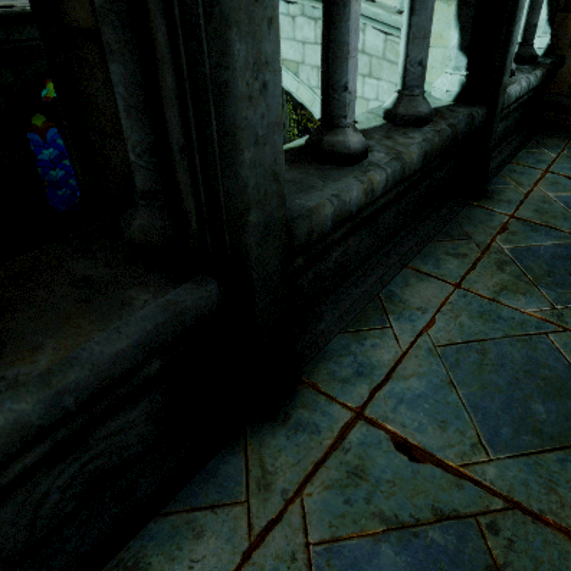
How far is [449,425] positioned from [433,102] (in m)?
2.79

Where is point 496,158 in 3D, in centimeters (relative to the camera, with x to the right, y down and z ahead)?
(250, -150, 503)

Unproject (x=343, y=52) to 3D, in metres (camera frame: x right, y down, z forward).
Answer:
(0.32, -1.28, 2.39)

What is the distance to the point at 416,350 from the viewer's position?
2.81m

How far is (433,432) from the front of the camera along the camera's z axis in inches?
92.9

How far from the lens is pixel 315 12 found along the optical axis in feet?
27.5

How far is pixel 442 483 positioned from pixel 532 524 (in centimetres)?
40

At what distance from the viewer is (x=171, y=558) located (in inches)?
79.4

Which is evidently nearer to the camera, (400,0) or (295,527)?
(295,527)

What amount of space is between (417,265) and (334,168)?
1.25m

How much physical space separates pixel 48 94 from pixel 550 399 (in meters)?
21.6

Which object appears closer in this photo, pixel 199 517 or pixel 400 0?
pixel 199 517

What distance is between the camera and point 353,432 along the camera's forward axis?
7.86 feet

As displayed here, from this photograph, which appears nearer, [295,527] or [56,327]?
[56,327]

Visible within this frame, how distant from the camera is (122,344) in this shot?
1639 mm

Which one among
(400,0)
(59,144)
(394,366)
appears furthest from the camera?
(59,144)

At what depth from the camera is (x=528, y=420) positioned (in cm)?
237

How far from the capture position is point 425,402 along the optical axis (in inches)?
98.8

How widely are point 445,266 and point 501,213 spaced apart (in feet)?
3.83

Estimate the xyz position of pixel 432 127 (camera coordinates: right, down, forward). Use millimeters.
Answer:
(1122, -1208, 3284)

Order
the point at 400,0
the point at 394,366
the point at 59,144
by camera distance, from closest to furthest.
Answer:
1. the point at 394,366
2. the point at 400,0
3. the point at 59,144

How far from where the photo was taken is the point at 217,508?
7.08 ft

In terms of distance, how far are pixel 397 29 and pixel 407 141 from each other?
18.6 ft
